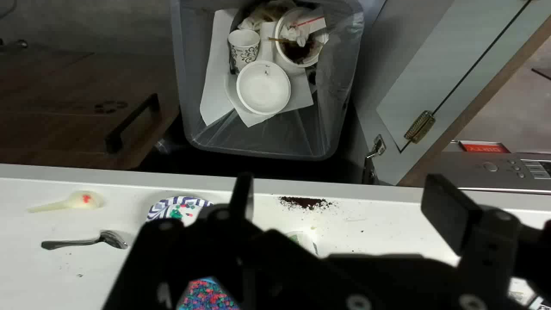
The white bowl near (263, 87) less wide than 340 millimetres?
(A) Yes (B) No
A
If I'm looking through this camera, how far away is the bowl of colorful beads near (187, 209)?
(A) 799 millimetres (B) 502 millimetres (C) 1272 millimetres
B
